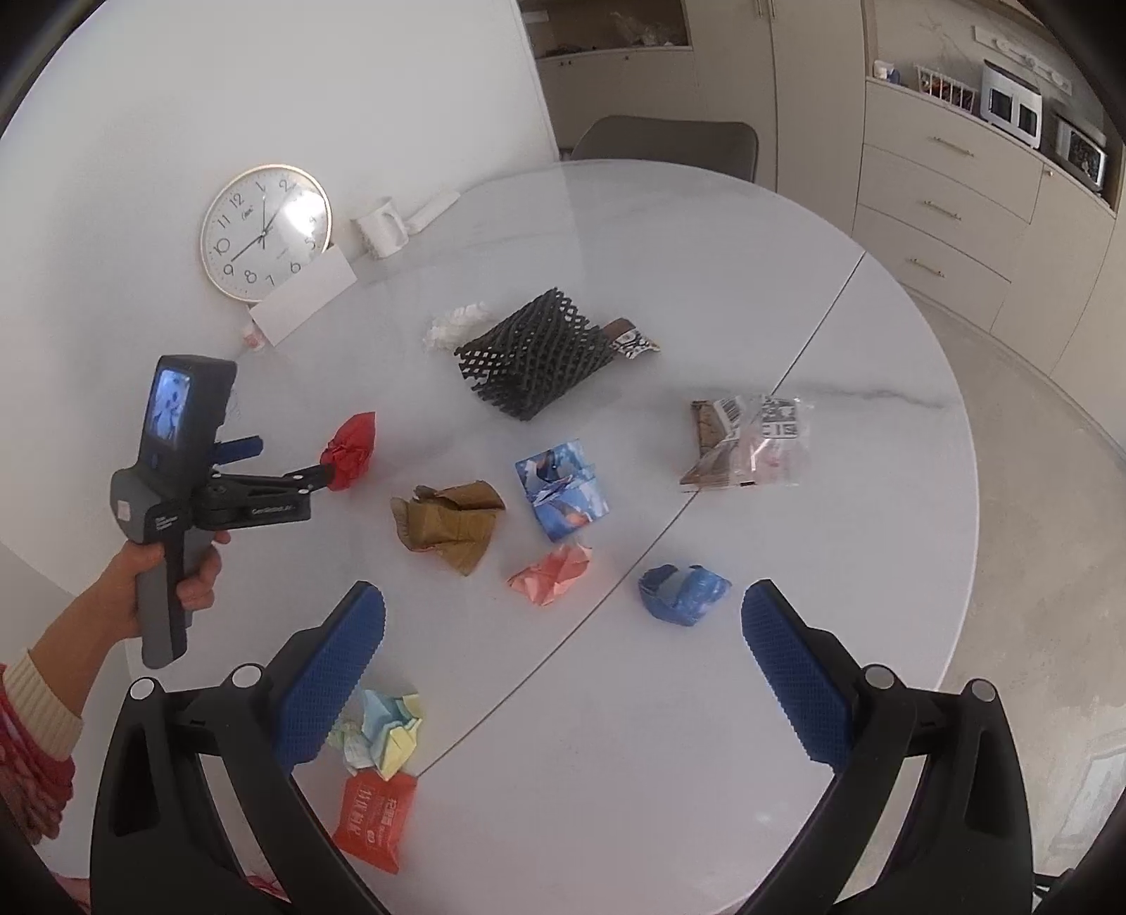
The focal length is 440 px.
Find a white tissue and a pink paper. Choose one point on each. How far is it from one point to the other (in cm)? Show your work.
White tissue: at (463, 325), depth ≈ 46.3 cm
Pink paper: at (549, 579), depth ≈ 28.4 cm
Offset in the image plane ≈ 25.4 cm
Depth offset = 46.3 - 28.4 = 17.9 cm
Distance = √(offset in the image plane² + depth offset²) = √(25.4² + 17.9²) = 31.1 cm
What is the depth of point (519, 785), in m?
0.22
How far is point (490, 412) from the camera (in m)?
0.41
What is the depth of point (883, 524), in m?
0.26
